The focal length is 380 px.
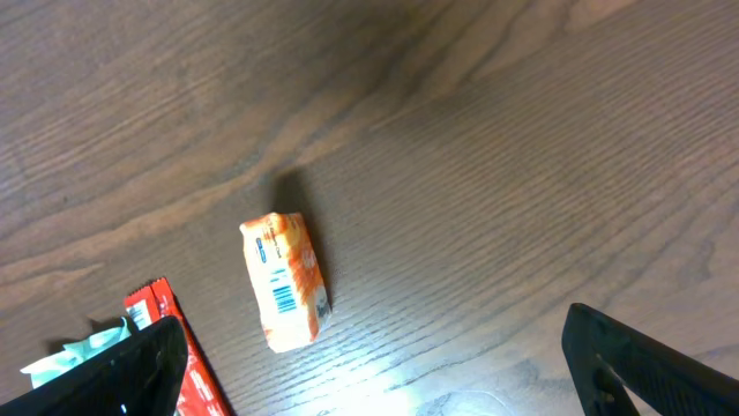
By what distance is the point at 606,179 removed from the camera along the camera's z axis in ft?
0.790

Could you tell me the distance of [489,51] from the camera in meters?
0.249

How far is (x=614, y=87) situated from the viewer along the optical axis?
0.241 m

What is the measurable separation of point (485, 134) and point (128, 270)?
268mm

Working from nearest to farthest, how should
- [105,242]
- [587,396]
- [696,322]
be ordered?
[587,396], [696,322], [105,242]

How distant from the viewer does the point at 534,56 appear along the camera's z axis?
0.246 meters

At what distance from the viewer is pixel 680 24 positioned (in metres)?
0.239

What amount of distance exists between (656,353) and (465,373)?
198mm

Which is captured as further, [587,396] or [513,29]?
[513,29]

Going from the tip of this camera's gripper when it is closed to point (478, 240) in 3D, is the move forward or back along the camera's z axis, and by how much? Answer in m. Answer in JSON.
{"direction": "forward", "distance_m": 0.152}

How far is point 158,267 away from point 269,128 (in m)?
0.127

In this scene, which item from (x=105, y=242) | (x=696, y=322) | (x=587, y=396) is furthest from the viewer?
(x=105, y=242)

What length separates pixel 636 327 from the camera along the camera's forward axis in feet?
0.779

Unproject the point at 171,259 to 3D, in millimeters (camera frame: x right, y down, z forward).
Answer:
(-138, 38, 265)

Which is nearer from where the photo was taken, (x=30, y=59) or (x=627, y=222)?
(x=627, y=222)

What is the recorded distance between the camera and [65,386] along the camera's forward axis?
63 mm

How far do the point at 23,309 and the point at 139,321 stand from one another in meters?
0.092

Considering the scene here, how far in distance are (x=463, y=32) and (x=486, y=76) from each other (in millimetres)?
34

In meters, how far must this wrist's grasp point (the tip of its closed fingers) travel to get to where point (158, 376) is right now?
0.048

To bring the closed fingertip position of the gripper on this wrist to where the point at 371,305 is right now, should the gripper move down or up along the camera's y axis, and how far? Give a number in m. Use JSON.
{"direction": "down", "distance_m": 0.032}

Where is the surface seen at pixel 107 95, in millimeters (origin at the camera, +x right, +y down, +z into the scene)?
(-189, -81, 272)

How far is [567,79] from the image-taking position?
0.801 feet

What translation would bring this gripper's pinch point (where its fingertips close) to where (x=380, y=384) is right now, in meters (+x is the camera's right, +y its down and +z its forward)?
(0.010, 0.084, 0.156)

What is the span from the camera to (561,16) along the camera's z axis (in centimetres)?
24.5

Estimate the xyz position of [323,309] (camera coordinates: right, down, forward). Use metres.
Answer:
(-0.027, 0.066, 0.240)

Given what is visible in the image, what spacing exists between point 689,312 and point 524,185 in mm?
130

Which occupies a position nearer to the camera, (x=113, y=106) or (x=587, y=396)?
(x=587, y=396)
